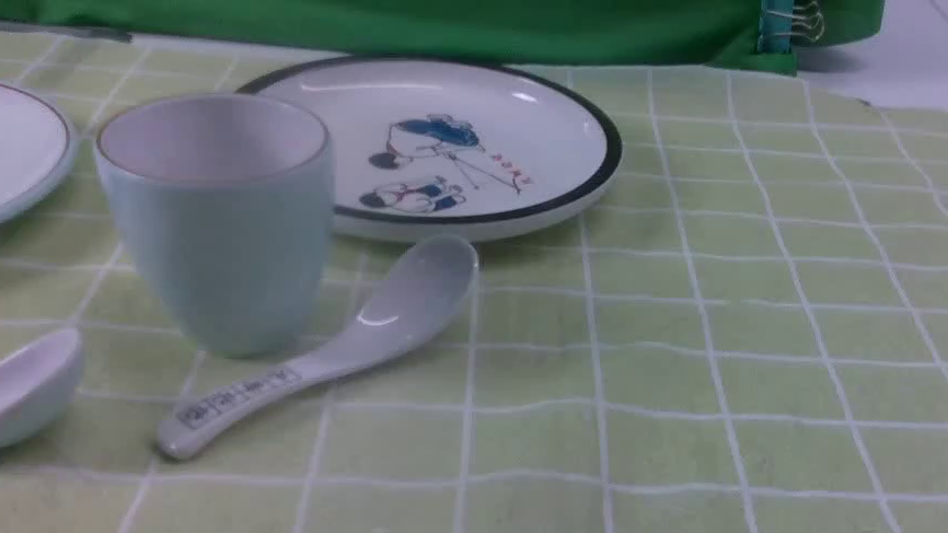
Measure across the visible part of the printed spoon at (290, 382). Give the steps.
Actual size ≈ 13.2 cm
Opposite edges: (177, 459), (477, 256)
Size in the image = √((477 - 177)² + (459 - 256)²) = 362 px
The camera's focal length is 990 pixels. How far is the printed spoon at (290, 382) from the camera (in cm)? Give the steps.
Depth = focal length × actual size / size in the image = 990 × 13.2 / 362 = 36.1 cm
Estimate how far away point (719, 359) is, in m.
0.392
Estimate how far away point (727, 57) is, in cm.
62.0
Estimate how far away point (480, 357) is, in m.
0.375
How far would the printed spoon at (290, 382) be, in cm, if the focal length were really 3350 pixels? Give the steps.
Depth = focal length × actual size / size in the image = 3350 × 13.2 / 362 = 122.2 cm
